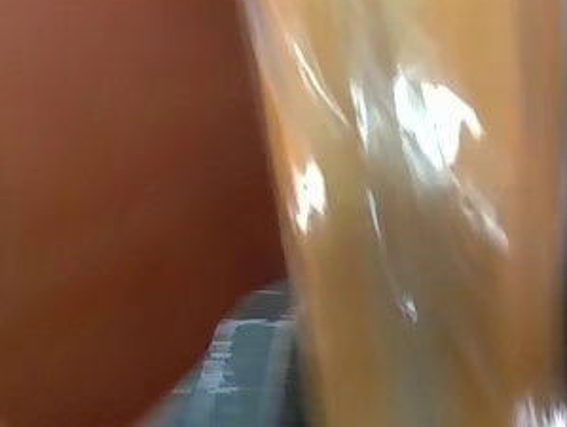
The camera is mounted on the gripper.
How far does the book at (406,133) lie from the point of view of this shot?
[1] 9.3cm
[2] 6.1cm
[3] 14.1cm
2
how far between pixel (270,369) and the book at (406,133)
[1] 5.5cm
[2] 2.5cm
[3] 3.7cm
2
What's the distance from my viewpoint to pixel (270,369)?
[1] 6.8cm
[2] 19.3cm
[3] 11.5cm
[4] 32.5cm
1
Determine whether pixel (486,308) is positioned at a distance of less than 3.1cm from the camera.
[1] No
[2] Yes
1
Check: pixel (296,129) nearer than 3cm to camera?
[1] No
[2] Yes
1
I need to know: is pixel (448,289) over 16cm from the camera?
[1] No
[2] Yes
1
